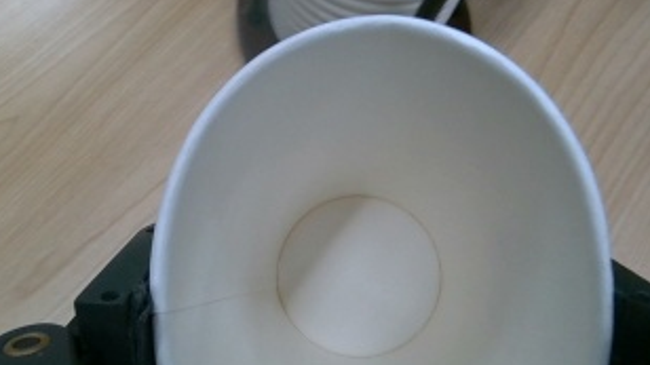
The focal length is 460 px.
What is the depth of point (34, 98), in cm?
19.2
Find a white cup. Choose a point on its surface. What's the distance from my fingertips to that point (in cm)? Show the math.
Where the fingertips would meet: at (342, 248), depth ~ 11.2 cm
White cup: at (380, 283), depth ~ 12.9 cm
Forward = object depth - fingertip depth = 12.9 - 11.2 = 1.7 cm
Right of the fingertips ~ 1.2 cm
Down from the fingertips ~ 1.0 cm
Distance = sqrt(forward**2 + right**2 + down**2) = sqrt(1.7**2 + 1.2**2 + 1.0**2) = 2.3 cm
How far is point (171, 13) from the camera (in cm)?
21.0
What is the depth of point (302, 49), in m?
0.074
